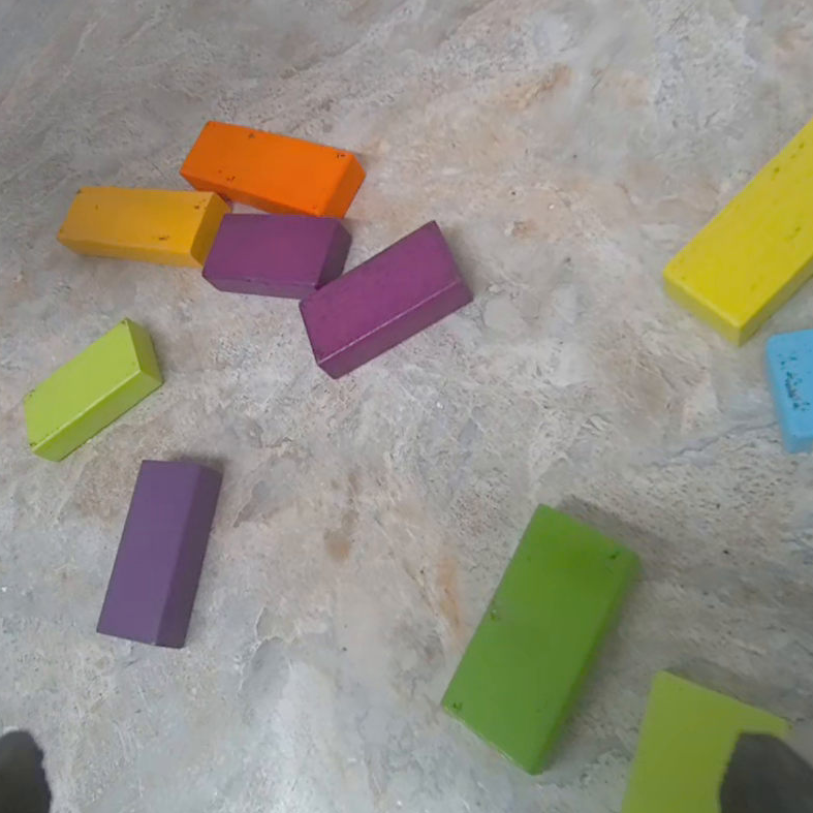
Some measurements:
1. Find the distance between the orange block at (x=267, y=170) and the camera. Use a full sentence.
The orange block at (x=267, y=170) appears at a camera distance of 30.6 centimetres.
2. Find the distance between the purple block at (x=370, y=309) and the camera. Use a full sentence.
The purple block at (x=370, y=309) appears at a camera distance of 25.5 centimetres.
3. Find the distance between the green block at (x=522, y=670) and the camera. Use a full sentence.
The green block at (x=522, y=670) appears at a camera distance of 19.0 centimetres.
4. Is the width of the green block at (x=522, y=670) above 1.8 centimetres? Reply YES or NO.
YES
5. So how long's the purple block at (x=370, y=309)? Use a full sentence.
From one end to the other, the purple block at (x=370, y=309) is roughly 6.0 centimetres.
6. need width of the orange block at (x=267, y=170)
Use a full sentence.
A grasp on the orange block at (x=267, y=170) requires a jaw opening of about 3.4 centimetres.
